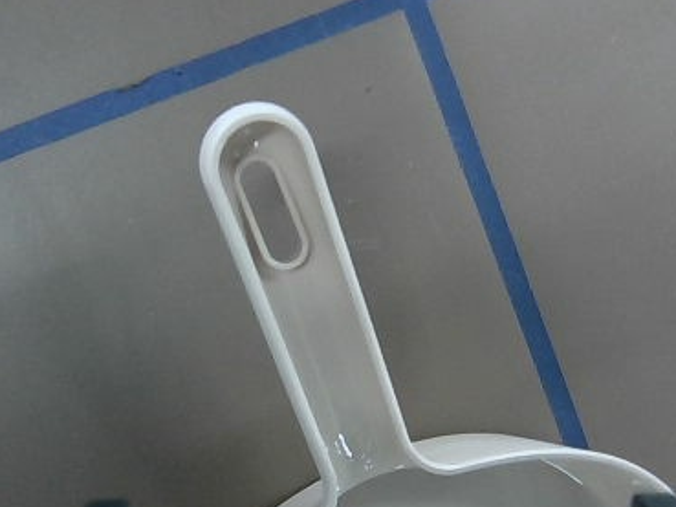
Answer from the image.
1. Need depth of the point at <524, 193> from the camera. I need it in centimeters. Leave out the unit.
34.2
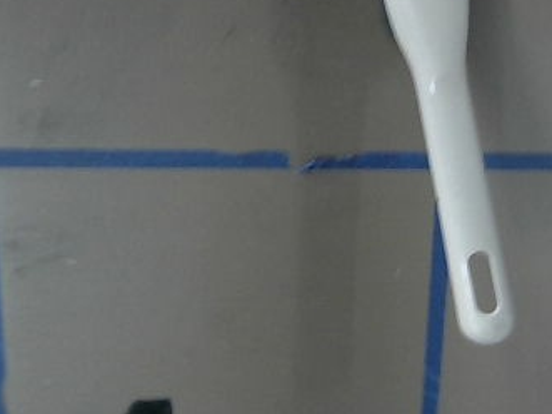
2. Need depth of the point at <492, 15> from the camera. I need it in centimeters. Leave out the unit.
38.1
